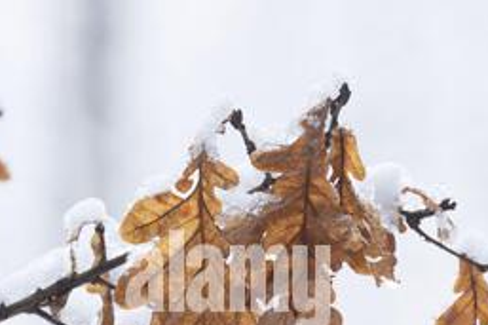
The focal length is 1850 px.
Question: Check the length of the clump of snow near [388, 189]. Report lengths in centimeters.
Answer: 2.9cm.

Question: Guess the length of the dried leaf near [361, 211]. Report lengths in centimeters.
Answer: 7.4cm.

